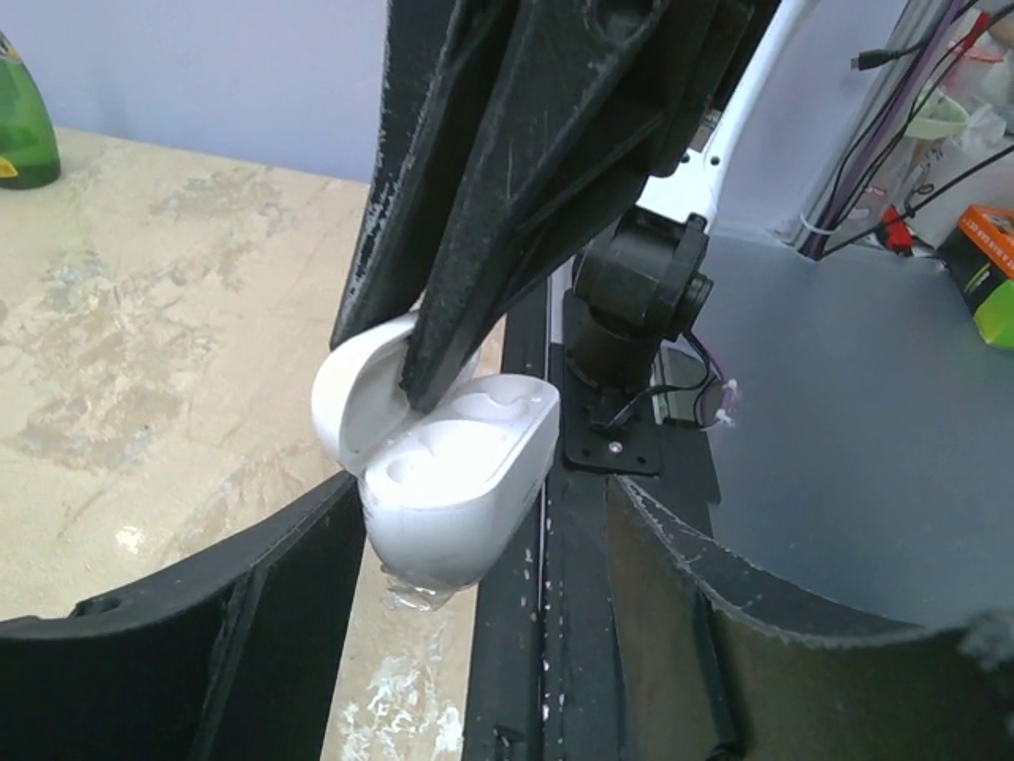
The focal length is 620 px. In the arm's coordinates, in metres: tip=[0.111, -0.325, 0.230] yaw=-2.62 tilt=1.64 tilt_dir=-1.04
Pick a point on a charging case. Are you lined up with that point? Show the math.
Charging case: at (452, 476)
Going straight down, the gripper lands at: (482, 487)
Offset right in the picture ≈ -0.008 m
Offset up in the picture ≈ -0.023 m
Picture right, in the arm's axes = (cos(yaw), sin(yaw)) = (cos(-2.62), sin(-2.62)) = (-0.867, -0.498)
Picture up, in the arm's axes = (-sin(yaw), cos(yaw)) = (0.498, -0.867)
Move = offset right * picture right + offset up * picture up = -0.008 * (-0.867, -0.498) + (-0.023) * (0.498, -0.867) = (-0.005, 0.024) m
New position = tip + move = (0.111, -0.325) + (-0.005, 0.024) = (0.106, -0.301) m
Length of the move = sqrt((-0.005)^2 + 0.024^2) = 0.025 m
Lined up (within 0.02 m)? 0.025 >= 0.02, so no
